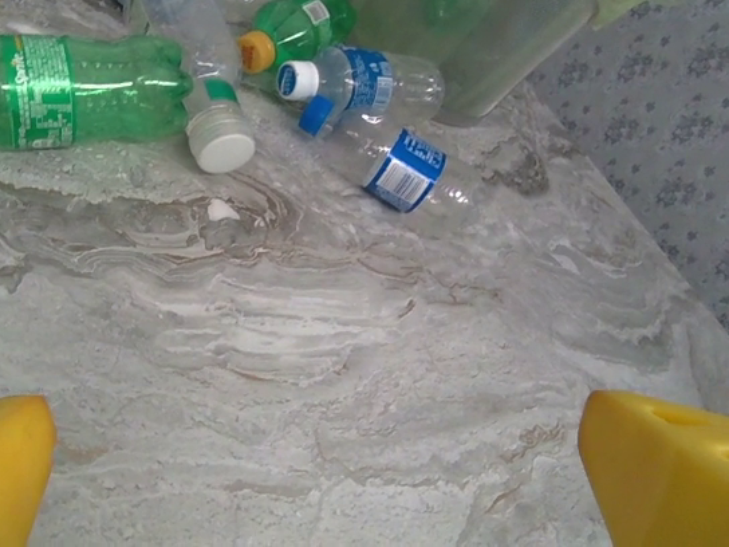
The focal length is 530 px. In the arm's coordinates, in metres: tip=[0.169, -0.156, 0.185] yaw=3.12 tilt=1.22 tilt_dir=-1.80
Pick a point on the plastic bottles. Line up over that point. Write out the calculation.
Plastic bottles: at (74, 90)
Where the gripper would land: below the picture
Gap right in the picture ≈ -0.079 m
Gap up in the picture ≈ 0.200 m
Picture right, in the arm's axes = (cos(yaw), sin(yaw)) = (cos(3.12), sin(3.12)) = (-1.000, 0.022)
Picture up, in the arm's axes = (-sin(yaw), cos(yaw)) = (-0.022, -1.000)
Move = gap right × picture right + gap up × picture up = -0.079 × (-1.000, 0.022) + 0.200 × (-0.022, -1.000) = (0.075, -0.202) m
Target = tip + move = (0.169, -0.156) + (0.075, -0.202) = (0.244, -0.358) m
Distance to move = √(0.075² + (-0.202)²) = 0.215 m
Lined up already (within 0.02 m)? 0.215 ≥ 0.02, so no
